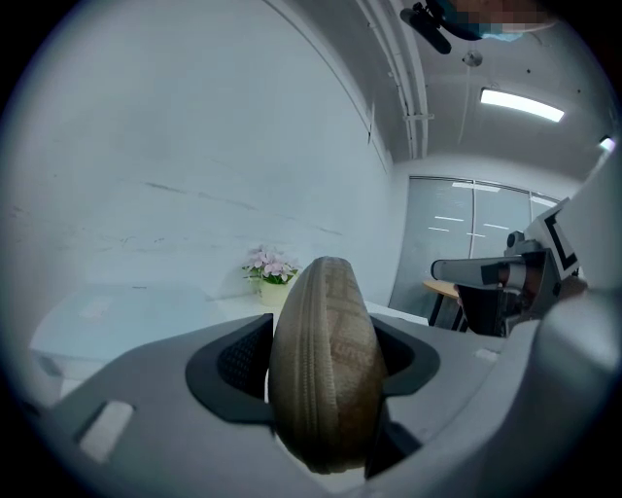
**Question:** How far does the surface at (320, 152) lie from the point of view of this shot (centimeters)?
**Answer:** 67.0 cm

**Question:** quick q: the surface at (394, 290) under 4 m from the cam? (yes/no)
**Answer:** yes

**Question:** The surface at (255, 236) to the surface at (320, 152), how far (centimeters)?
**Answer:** 54.0 cm

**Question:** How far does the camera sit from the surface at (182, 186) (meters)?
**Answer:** 0.283 m

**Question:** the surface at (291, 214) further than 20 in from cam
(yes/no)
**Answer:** yes

